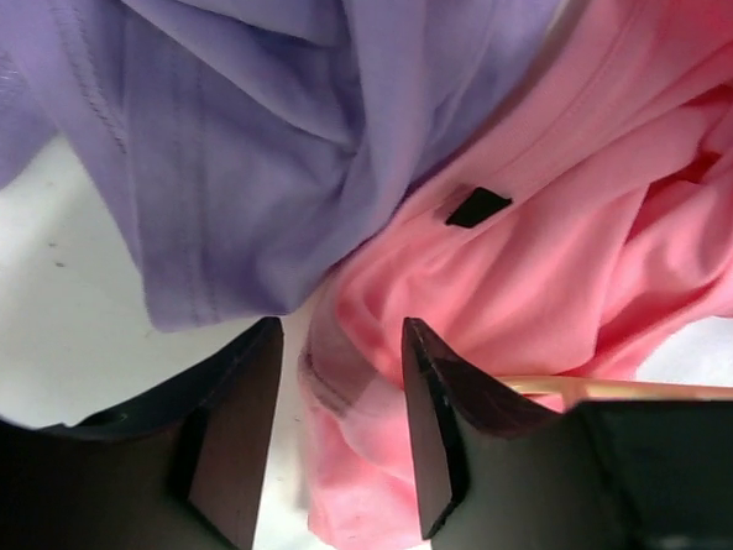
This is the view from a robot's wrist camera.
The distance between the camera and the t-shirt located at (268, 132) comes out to 134 millimetres.
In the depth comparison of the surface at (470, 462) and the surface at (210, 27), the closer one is the surface at (470, 462).
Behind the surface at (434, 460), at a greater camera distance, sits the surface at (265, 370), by 41 millimetres.
